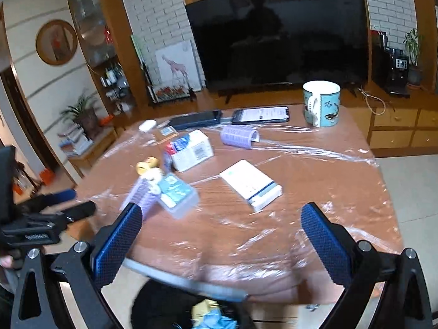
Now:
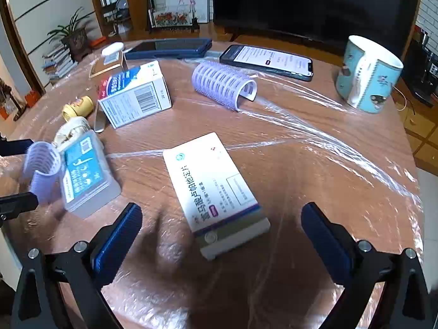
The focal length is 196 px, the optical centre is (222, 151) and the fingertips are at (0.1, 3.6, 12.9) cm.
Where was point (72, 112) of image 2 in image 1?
[148, 166]
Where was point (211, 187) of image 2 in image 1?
[250, 180]
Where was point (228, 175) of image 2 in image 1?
[257, 174]
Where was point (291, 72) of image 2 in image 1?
[276, 119]
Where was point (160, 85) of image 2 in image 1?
[207, 143]
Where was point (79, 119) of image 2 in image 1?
[156, 169]
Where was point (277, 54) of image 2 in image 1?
[265, 110]
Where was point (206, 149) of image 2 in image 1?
[242, 167]
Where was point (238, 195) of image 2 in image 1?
[264, 179]
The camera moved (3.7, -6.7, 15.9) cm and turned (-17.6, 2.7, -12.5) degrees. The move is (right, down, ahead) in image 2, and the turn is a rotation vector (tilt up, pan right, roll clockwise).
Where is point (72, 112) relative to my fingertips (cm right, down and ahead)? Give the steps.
In image 1: (148, 166)
Lens distortion: too large to triangulate
Estimated depth: about 19.6 cm
Right of the camera: about -19.6 cm
Down from the camera: about -5.1 cm
From the fingertips = (right, down, depth) - fingertips = (-19.6, -5.1, 19.6) - (0.1, 3.6, 12.9) = (-19.7, -8.7, 6.7) cm
If I closed now, would that point be between the fingertips? no
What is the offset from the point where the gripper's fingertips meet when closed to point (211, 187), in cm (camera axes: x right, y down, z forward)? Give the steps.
In image 1: (250, 180)
Lens distortion: small
With the camera's turn undone = (250, 180) rotated by (17.6, -2.7, 12.5) degrees = (240, 124)
Disparity in y = 124 - 187 = -63 px
Pixels from centre = 124 - 151 = -27 px
Depth = (focal length * move down - pixels from centre * move ahead) / disparity = (196 * (-6.7) - (-27) * 15.9) / (-63) = (-1313.2 - (-429.3)) / (-63) = -883.9 / (-63) = 14.0 cm
Right of the camera = (x - centre x) * depth / focal length = (211 - 222) * 14.0 / 196 = -0.8 cm
Down from the camera = (y - centre y) * depth / focal length = (187 - 151) * 14.0 / 196 = 2.6 cm
From the fingertips = (right, down, depth) - fingertips = (-0.8, 2.6, 14.0) - (0.1, 3.6, 12.9) = (-0.9, -1.0, 1.1) cm
If I closed now, would that point be between the fingertips? maybe
